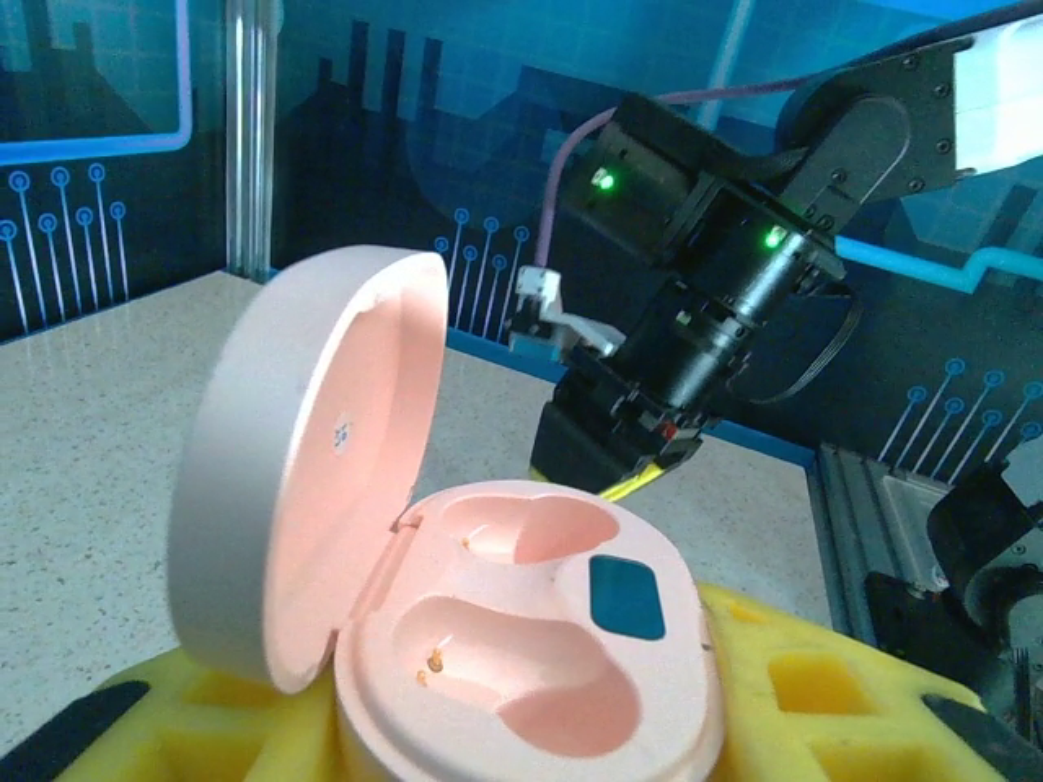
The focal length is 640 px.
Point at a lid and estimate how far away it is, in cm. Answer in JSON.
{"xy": [248, 582], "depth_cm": 4.8}
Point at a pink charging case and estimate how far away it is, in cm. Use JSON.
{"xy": [512, 631], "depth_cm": 6.6}
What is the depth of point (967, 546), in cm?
35.5
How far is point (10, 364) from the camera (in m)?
0.514
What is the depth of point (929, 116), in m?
0.260
